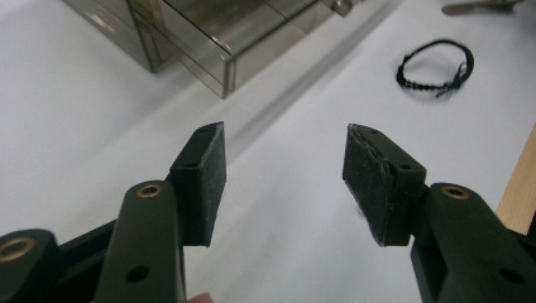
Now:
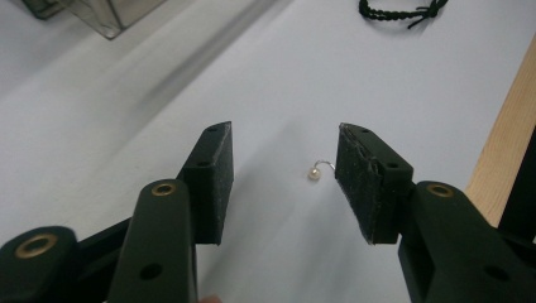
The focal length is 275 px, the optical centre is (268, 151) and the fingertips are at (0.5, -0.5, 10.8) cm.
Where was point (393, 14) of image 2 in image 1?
[425, 86]
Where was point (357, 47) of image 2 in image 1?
[394, 110]
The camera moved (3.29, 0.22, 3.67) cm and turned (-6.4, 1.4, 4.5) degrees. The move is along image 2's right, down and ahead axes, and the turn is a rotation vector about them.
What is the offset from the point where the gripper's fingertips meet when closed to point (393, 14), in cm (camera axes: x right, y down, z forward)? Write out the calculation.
Match in image 1: (425, 86)
Lens distortion: small
Without the rotation = (425, 86) rotated by (6.4, -1.4, -4.5) degrees = (415, 41)
Shift in y = 41 - 14 = 27 px
Pixels from centre = 41 - 151 = -110 px
Depth = (focal length · move down - pixels from centre · move ahead) / shift = (275 · 0.22 - (-110) · 3.67) / 27 = (60.5 - (-403.7)) / 27 = 464.2 / 27 = 17.2 cm
Right of the camera ≈ 7.9 cm
Down from the camera ≈ -8.7 cm
Offset = (right, down, depth) - fingertips = (7.9, -8.7, 17.2) - (0.5, -0.5, 10.8) = (7.4, -8.2, 6.4) cm
If I closed now, would that point be between the fingertips? no
